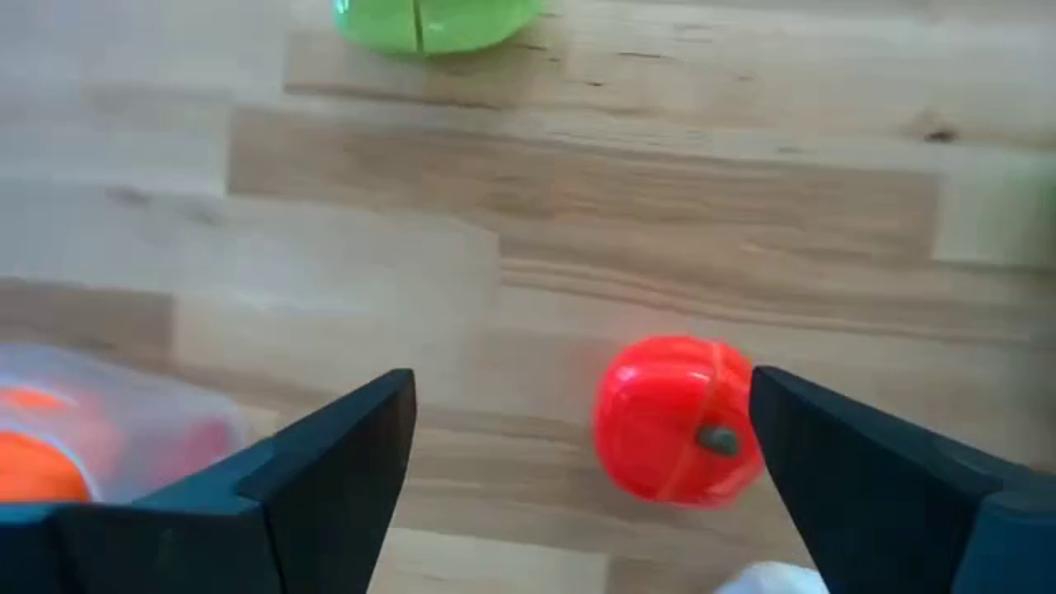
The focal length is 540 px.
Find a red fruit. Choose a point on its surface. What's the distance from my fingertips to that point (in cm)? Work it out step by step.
Where the fingertips would meet: at (586, 390), depth: about 10.9 cm
Red fruit: at (680, 418), depth: about 15.9 cm
Ahead = object depth - fingertip depth = 15.9 - 10.9 = 5.0 cm
Right of the fingertips: about 3.3 cm
Down from the fingertips: about 1.7 cm
Total distance = sqrt(ahead^2 + right^2 + down^2) = sqrt(5.0^2 + 3.3^2 + 1.7^2) = 6.2 cm
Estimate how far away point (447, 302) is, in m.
0.224
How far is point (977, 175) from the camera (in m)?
0.210
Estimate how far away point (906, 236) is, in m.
0.213
